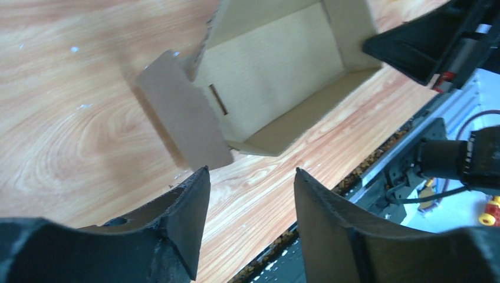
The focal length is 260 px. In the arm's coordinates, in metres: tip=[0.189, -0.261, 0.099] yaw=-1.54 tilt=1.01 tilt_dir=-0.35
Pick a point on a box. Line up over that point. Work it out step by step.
Box: at (282, 63)
Going straight down, the gripper lands at: (226, 168)
Offset right in the picture: about 0.090 m
Offset up in the picture: about 0.107 m
Picture right, in the arm's axes = (cos(yaw), sin(yaw)) = (cos(-1.54), sin(-1.54)) = (0.031, -1.000)
Picture up, in the arm's axes = (-sin(yaw), cos(yaw)) = (1.000, 0.031)
Move = offset right * picture right + offset up * picture up = 0.090 * (0.031, -1.000) + 0.107 * (1.000, 0.031) = (0.110, -0.087) m
Target = tip + move = (0.189, -0.261) + (0.110, -0.087) = (0.299, -0.348) m
Distance to move = sqrt(0.110^2 + (-0.087)^2) = 0.140 m
Already lined up (within 0.02 m)? 0.140 >= 0.02, so no
